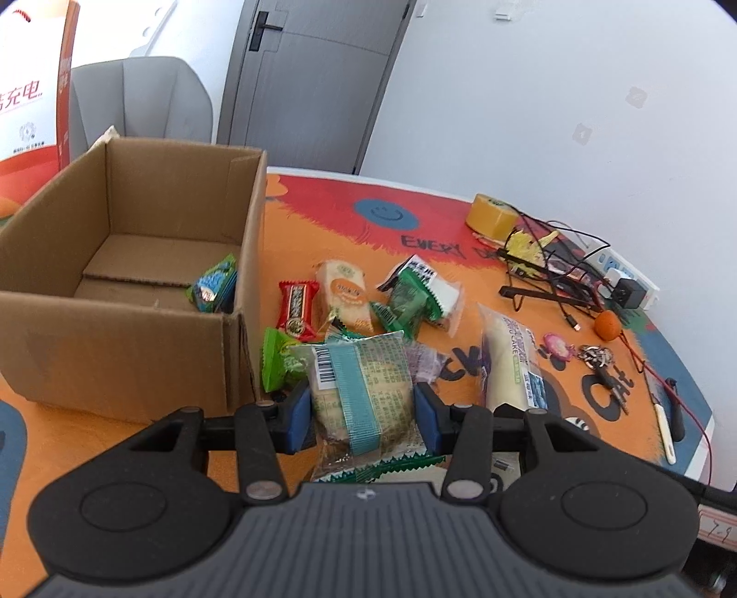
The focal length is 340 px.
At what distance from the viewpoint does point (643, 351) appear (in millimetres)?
417

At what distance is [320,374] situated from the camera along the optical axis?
13.3 cm

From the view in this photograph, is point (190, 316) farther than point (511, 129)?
No

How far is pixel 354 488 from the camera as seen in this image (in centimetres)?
6.0

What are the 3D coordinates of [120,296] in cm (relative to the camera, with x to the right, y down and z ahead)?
(-18.9, -0.9, 21.7)

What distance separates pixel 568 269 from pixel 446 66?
117.0cm

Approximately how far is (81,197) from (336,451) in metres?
0.260

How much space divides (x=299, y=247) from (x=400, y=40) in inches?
72.04

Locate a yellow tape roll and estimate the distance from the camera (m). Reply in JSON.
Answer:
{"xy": [491, 215], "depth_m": 0.493}

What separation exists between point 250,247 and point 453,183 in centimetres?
120.0

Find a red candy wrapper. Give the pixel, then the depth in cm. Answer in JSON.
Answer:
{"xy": [297, 310], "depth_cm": 24.7}

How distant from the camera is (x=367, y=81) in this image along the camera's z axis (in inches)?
63.40

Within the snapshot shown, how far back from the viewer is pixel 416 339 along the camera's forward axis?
0.287 metres

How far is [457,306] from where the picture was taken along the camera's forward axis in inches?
12.36

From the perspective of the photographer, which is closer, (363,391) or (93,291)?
(363,391)

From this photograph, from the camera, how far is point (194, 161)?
0.243 m

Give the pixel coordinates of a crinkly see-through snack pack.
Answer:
(364,391)

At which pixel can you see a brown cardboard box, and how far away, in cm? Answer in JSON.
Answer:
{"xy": [138, 257], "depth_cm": 25.1}

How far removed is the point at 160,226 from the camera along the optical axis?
0.892 feet

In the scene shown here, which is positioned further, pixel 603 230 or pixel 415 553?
pixel 603 230

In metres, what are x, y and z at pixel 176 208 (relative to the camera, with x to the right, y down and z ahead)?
(-0.169, -0.090, 0.265)
